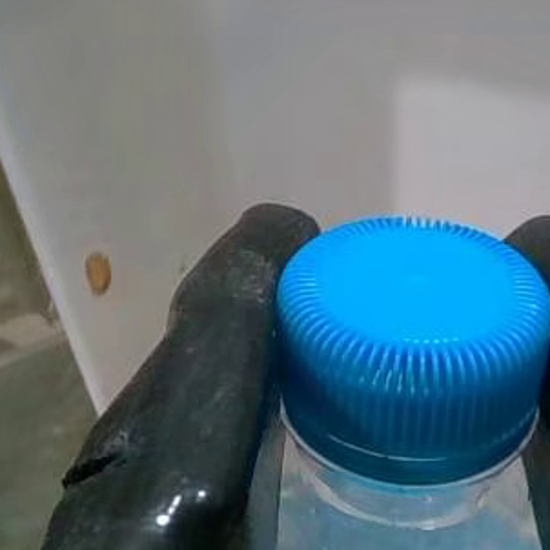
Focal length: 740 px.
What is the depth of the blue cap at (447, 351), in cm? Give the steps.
Physical size ≈ 2.6 cm
Edges: (283, 351), (547, 351)
Apparent size = 547 − 283 = 264 px
Distance from the camera = focal length × physical size ÷ apparent size = 740 × 2.6 ÷ 264 = 7.3 cm
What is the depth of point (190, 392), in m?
0.064
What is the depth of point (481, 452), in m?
0.074
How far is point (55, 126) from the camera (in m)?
0.206
